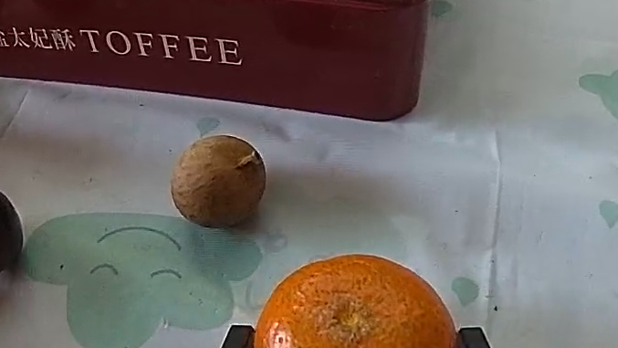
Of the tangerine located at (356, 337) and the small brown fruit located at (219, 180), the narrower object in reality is the small brown fruit.
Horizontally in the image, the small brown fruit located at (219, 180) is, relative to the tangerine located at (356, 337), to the left.
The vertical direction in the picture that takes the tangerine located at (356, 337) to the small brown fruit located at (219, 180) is up.
